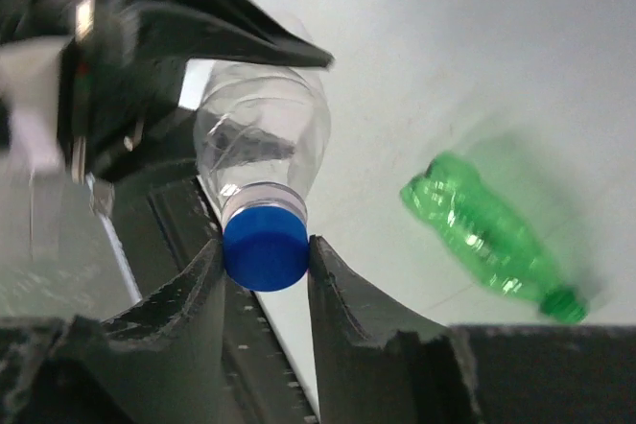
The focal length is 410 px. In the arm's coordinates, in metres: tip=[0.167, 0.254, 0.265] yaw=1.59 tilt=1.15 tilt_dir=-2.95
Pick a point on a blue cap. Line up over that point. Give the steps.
Blue cap: at (267, 250)
Spot straight below the gripper: (373, 271)
Gap right in the picture ≈ 0.008 m (as if seen from straight overhead; perspective puts the point's pixel left of the landing spot)
Gap up in the picture ≈ -0.005 m (as if seen from straight overhead; perspective puts the point's pixel above the landing spot)
Picture right, in the arm's axes = (cos(yaw), sin(yaw)) = (cos(1.59), sin(1.59)) = (-0.019, 1.000)
Picture up, in the arm's axes = (-sin(yaw), cos(yaw)) = (-1.000, -0.019)
Move = gap right * picture right + gap up * picture up = 0.008 * (-0.019, 1.000) + (-0.005) * (-1.000, -0.019) = (0.005, 0.008) m
Goal = tip + move = (0.167, 0.254) + (0.005, 0.008) = (0.172, 0.262) m
Distance to move = sqrt(0.005^2 + 0.008^2) = 0.009 m
Lined up already (within 0.02 m)? 0.009 < 0.02, so yes
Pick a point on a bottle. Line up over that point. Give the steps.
Bottle: at (490, 237)
Spot straight below the gripper: (373, 271)
Gap right in the picture ≈ 0.095 m
Gap up in the picture ≈ 0.020 m
Picture right, in the arm's axes = (cos(yaw), sin(yaw)) = (cos(1.59), sin(1.59)) = (-0.019, 1.000)
Picture up, in the arm's axes = (-sin(yaw), cos(yaw)) = (-1.000, -0.019)
Move = gap right * picture right + gap up * picture up = 0.095 * (-0.019, 1.000) + 0.020 * (-1.000, -0.019) = (-0.022, 0.095) m
Goal = tip + move = (0.167, 0.254) + (-0.022, 0.095) = (0.145, 0.349) m
Distance to move = sqrt((-0.022)^2 + 0.095^2) = 0.098 m
Lined up already (within 0.02 m)? 0.098 >= 0.02, so no
